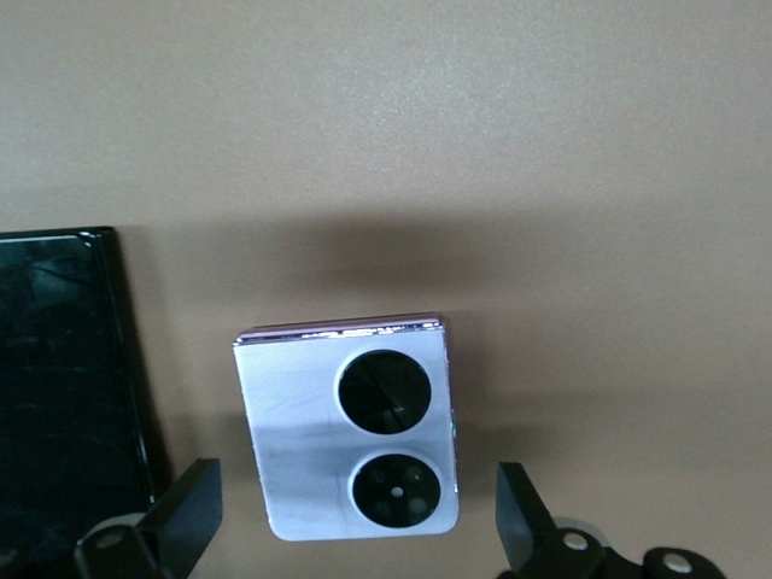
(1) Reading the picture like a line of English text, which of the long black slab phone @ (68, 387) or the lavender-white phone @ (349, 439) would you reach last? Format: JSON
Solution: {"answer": "the lavender-white phone"}
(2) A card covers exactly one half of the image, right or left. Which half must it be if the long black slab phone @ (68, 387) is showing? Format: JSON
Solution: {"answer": "right"}
